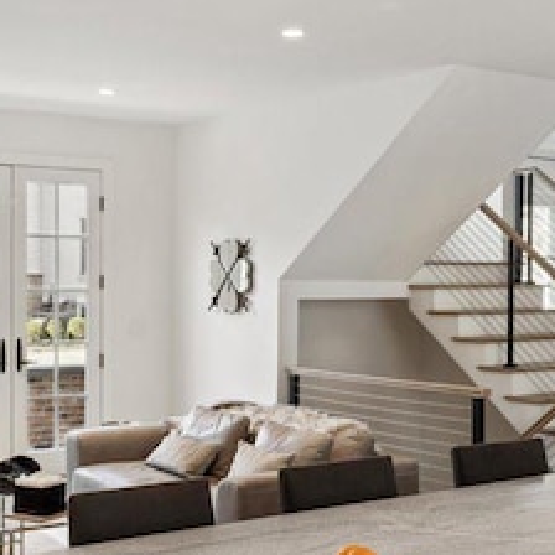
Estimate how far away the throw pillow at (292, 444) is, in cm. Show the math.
Edges: (255, 440), (331, 450)
Actual span ~ 34.8 cm
Span in the image = sqrt((331 - 255)**2 + (450 - 440)**2) = 77 px
Focal length ~ 1020 px
Distance from the camera = focal length * actual span / span in the image = 1020 * 34.8 / 77 = 461.0 cm
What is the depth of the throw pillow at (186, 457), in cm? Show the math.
Edges: (154, 447), (213, 463)
Actual span ~ 32.7 cm
Span in the image = sqrt((213 - 154)**2 + (463 - 447)**2) = 61 px
Distance from the camera = focal length * actual span / span in the image = 1020 * 32.7 / 61 = 546.8 cm
